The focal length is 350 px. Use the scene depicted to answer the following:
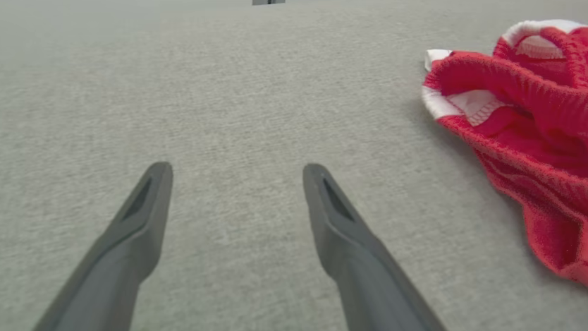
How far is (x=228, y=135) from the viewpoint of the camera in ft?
0.546

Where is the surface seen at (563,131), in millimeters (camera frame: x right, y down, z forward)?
(108, -14, 149)

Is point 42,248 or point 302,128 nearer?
point 42,248

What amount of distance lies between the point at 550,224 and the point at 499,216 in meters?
0.017

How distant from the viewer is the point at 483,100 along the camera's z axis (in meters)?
0.177

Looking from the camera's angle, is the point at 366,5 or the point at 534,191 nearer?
the point at 534,191

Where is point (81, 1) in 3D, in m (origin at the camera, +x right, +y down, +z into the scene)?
(-0.338, -0.264, 0.498)

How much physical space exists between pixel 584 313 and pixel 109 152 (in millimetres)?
195

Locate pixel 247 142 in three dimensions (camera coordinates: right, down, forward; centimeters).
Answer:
(-2.2, -1.1, 16.4)

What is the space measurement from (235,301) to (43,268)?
69 millimetres

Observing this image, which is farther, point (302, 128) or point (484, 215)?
point (302, 128)

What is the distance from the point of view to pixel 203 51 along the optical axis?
228mm

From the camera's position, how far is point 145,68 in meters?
0.210

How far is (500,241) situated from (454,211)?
0.062ft

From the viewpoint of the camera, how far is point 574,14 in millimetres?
349

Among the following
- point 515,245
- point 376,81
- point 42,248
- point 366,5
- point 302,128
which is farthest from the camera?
point 366,5

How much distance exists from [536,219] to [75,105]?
0.730ft

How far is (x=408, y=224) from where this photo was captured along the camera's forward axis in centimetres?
14.3

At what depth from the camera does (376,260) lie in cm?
7.4

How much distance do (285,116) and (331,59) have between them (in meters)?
0.071

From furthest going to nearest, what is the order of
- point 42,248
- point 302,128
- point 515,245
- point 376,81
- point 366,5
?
1. point 366,5
2. point 376,81
3. point 302,128
4. point 515,245
5. point 42,248

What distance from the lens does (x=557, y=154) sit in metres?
0.156

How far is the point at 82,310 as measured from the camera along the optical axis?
0.057m
